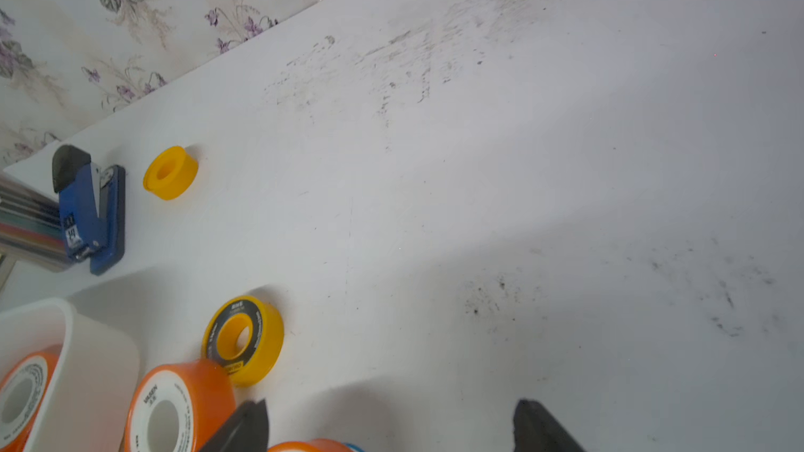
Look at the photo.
From the camera's view, which way, left or right, would the sealing tape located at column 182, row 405 need to slide to meet the gripper?
Answer:
right
In top-left-origin pixel coordinates, is the y of the blue stapler minus the y of the sealing tape positive or negative?
Answer:
negative
In 'the sealing tape is ___ the camera than the blue stapler', which phrase, closer to or farther from, would make the sentence right?
Answer:
closer to
